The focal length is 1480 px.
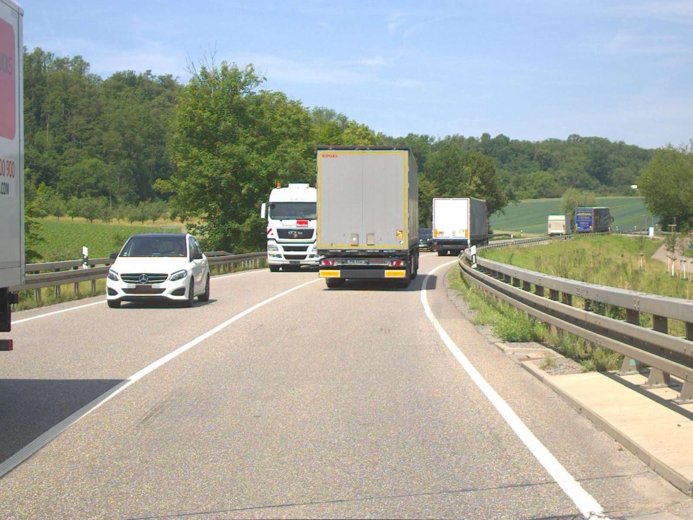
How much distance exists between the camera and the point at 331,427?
39.4ft

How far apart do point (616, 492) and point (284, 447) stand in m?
2.76

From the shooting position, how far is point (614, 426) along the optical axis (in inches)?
462

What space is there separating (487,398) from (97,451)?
475 cm

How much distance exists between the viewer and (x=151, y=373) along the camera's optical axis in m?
16.2

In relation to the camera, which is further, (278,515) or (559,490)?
(559,490)

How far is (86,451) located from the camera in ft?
34.8

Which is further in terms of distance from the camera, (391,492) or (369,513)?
(391,492)

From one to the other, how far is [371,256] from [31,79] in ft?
100

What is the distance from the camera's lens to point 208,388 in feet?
48.3

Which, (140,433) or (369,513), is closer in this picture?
(369,513)

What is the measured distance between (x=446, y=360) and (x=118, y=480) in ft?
30.5

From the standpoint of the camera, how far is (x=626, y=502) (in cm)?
874

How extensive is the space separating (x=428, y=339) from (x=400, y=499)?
1359cm

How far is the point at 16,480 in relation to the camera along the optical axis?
9.43m

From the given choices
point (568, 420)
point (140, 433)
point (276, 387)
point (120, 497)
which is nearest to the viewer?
point (120, 497)

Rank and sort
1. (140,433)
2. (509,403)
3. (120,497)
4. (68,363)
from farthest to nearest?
(68,363)
(509,403)
(140,433)
(120,497)

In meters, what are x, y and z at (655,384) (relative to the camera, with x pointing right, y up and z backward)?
(2.97, -1.18, -14.29)

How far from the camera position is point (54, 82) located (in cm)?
1427

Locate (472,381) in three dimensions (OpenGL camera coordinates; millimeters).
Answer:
(1343, -1293, -15866)

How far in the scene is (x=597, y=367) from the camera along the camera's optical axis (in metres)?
15.5

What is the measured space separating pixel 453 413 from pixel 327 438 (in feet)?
6.17

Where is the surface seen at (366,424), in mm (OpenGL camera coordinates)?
(165, -1343, -12192)
